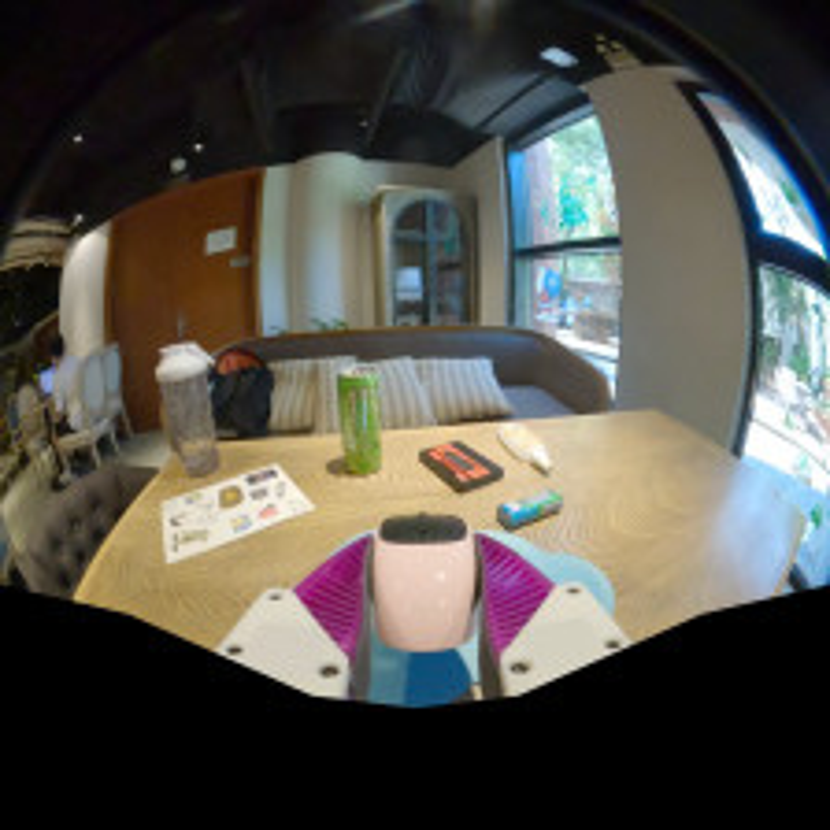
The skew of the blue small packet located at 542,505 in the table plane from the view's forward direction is 73°.
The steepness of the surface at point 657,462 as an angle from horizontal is 0°.
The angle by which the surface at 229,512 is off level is 1°.
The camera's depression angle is 21°.
